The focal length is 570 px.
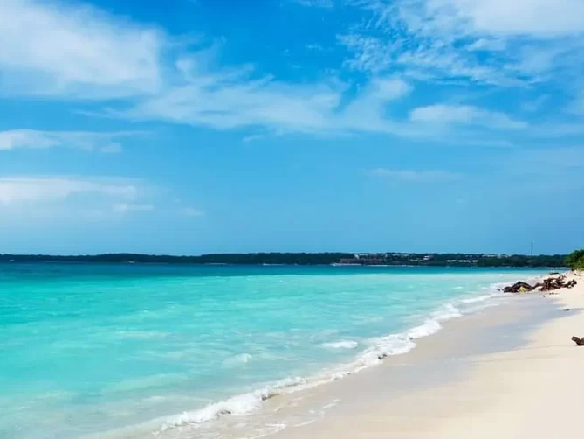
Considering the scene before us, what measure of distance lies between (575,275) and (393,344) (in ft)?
142

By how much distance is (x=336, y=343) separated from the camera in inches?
531

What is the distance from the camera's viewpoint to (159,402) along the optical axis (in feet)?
26.6

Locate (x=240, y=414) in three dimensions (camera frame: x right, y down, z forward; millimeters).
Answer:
(-669, 2526, 7375)

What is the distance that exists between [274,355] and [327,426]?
553cm

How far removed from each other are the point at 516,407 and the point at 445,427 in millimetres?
1115

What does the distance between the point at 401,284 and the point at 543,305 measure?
2647 cm

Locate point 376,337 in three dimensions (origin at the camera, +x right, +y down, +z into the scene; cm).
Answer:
(216, 301, 1437)

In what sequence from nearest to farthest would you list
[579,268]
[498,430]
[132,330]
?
[498,430]
[132,330]
[579,268]

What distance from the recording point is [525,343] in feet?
41.1

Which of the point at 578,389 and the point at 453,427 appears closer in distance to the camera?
the point at 453,427

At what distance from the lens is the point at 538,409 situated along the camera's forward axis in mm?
6264

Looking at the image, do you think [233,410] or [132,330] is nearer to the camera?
[233,410]

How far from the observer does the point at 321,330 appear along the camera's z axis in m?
15.9

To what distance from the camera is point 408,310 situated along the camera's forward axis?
74.1 feet

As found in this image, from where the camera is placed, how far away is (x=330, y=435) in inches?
237

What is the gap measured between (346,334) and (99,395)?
789cm

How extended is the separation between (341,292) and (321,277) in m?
39.3

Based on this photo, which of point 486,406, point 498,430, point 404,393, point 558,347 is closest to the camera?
point 498,430

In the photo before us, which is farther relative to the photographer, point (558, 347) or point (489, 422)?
point (558, 347)

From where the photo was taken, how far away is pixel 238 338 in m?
14.5

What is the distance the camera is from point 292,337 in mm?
14720

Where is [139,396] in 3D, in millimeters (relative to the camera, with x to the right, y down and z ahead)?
(-2289, 2652, 8530)
